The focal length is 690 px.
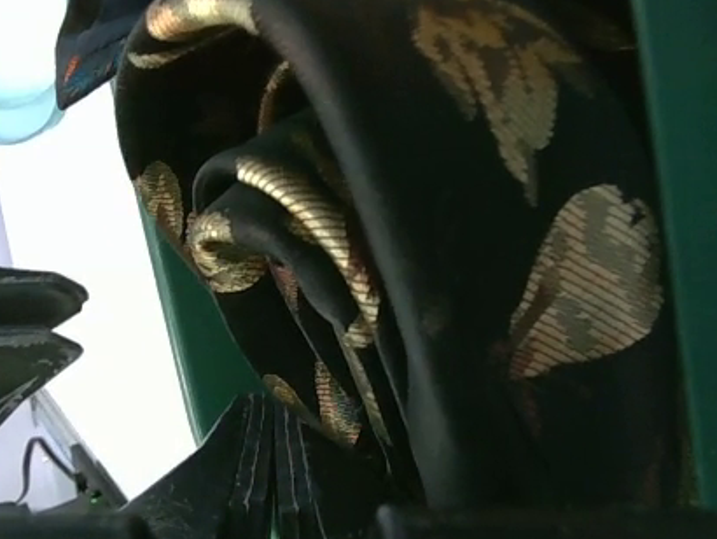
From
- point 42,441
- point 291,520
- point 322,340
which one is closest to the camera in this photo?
point 291,520

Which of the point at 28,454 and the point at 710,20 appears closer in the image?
the point at 710,20

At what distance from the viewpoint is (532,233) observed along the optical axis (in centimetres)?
9.8

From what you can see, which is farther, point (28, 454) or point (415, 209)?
point (28, 454)

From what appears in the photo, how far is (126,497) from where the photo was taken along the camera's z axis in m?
0.573

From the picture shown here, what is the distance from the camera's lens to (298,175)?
0.100m

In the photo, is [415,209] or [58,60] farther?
[58,60]

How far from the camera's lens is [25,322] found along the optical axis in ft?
0.589

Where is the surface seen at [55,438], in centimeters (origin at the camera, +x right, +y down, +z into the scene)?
(-34.3, 19.1, 73.8)

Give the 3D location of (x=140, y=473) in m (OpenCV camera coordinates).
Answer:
(-0.171, 0.160, 0.519)

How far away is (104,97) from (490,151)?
35.8 centimetres

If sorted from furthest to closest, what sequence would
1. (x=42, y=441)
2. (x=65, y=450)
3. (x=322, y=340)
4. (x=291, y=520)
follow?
(x=42, y=441), (x=65, y=450), (x=322, y=340), (x=291, y=520)

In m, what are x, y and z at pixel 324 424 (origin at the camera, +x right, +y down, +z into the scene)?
(-0.006, 0.027, 0.119)

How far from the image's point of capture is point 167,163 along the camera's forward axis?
0.134 m

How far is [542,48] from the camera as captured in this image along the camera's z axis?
10.7 cm

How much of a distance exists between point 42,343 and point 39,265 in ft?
1.736

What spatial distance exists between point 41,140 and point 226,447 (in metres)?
0.504

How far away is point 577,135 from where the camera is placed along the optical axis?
0.103 metres

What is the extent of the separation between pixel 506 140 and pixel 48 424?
79.1cm

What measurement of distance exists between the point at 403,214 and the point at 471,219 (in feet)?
0.034

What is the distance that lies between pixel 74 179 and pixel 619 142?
45.6 centimetres

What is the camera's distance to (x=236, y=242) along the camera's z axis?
10.8 cm

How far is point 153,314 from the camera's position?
0.417 m
